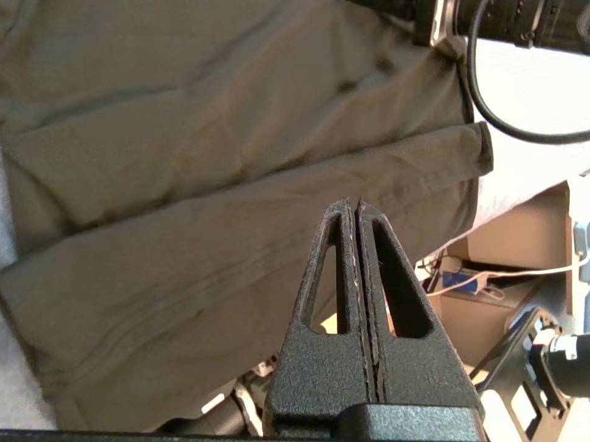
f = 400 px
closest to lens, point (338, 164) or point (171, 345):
point (171, 345)
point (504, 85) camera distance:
560 mm
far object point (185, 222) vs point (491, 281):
point (491, 281)
